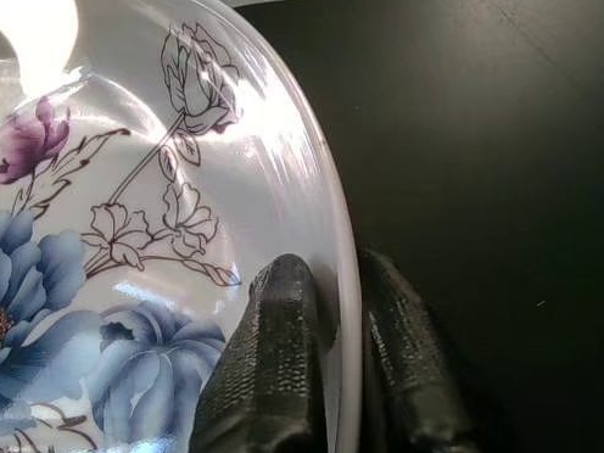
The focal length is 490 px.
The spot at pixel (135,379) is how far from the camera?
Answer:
About 11.1 centimetres.
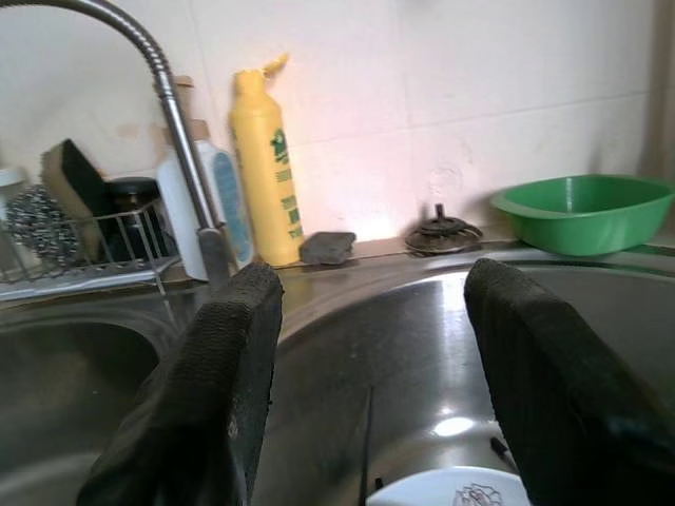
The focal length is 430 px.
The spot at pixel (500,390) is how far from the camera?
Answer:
About 8.2 centimetres.
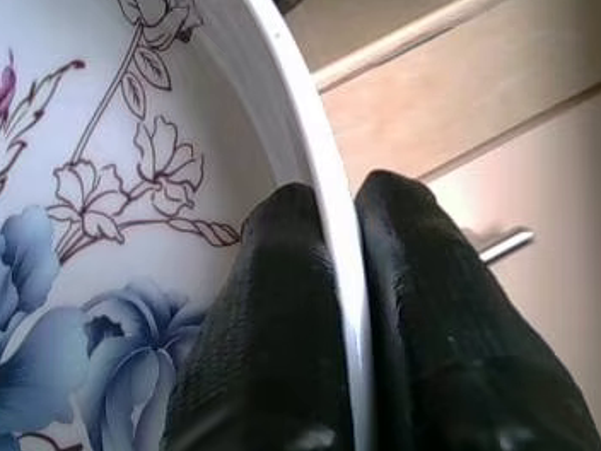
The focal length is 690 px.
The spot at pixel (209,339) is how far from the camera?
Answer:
About 6.7 centimetres.
